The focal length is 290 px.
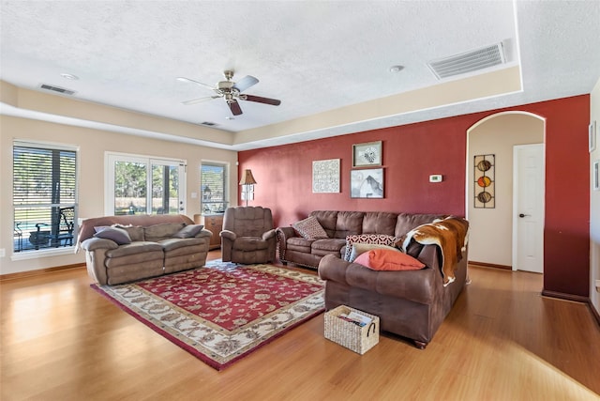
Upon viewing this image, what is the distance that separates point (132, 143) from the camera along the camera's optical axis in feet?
18.6

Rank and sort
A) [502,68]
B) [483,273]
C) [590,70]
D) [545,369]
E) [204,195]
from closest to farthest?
[545,369] < [590,70] < [502,68] < [483,273] < [204,195]

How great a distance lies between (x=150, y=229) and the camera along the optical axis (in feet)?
15.9

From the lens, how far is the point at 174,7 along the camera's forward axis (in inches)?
90.2

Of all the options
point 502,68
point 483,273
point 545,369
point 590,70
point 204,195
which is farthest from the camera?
point 204,195

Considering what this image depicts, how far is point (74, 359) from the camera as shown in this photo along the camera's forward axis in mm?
2180

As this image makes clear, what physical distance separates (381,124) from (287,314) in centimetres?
339

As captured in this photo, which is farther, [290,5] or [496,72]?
[496,72]

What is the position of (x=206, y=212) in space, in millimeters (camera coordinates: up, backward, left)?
(-294, -7000, 2251)

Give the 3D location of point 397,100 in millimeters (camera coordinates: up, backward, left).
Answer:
(1475, -4266, -1427)

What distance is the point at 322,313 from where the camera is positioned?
305cm

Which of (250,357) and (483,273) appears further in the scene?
(483,273)

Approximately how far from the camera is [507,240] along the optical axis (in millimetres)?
4859

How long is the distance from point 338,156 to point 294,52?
2.88 metres

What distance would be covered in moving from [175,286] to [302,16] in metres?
3.46

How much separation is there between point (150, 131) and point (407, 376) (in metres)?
5.52

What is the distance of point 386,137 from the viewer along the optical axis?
5.05 m

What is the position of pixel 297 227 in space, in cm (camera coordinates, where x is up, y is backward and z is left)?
(-50, -533, 4)

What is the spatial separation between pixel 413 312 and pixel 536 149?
4000mm

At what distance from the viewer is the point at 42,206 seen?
15.4ft

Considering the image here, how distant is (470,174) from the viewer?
525 cm

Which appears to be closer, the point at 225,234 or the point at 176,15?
the point at 176,15

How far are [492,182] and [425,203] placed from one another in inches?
55.7
